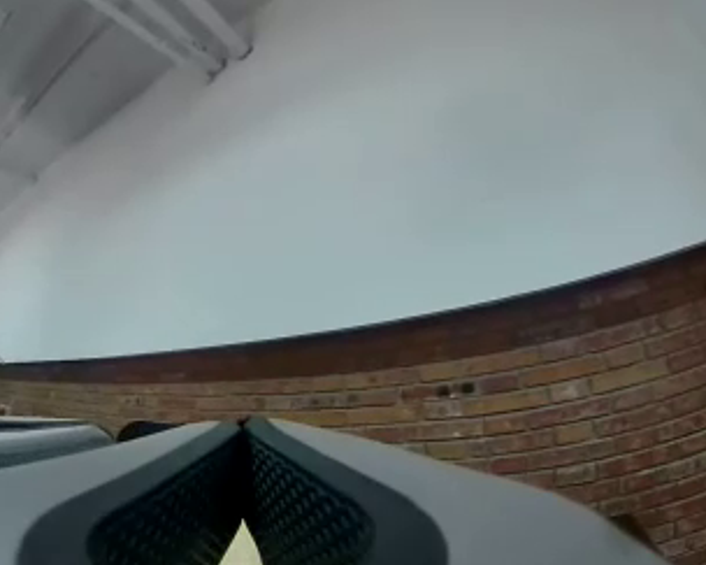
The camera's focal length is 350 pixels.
pixel x=430, y=24 range from camera (centimetres) ... 115
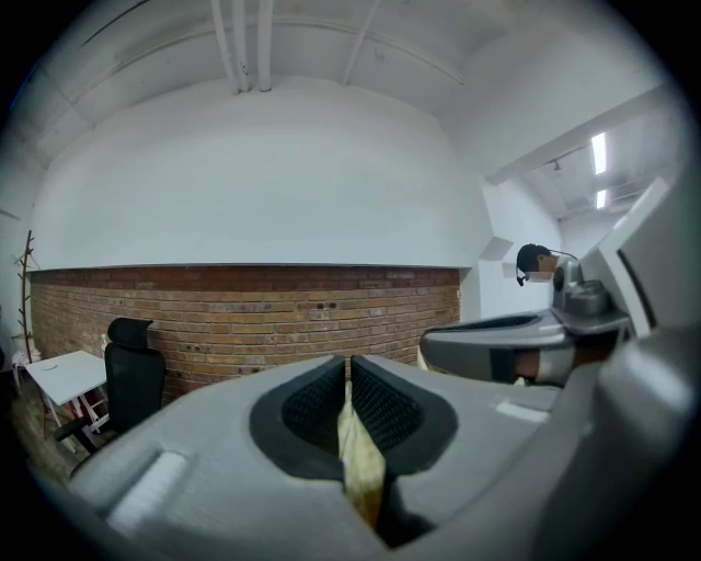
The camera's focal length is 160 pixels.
pixel x=495, y=244 range from camera (centimetres) ... 102
